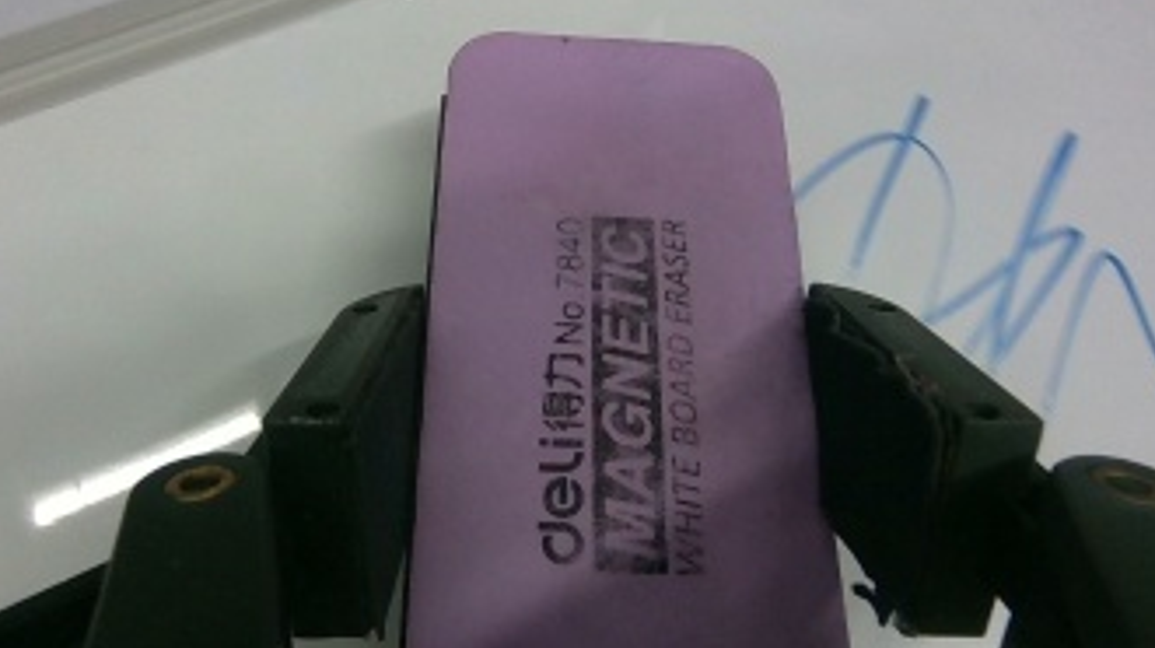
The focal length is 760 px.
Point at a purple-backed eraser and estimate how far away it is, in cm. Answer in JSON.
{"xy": [628, 586], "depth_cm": 7.7}
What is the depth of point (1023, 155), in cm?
14.9
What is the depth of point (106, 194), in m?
0.13
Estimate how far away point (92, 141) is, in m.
0.14
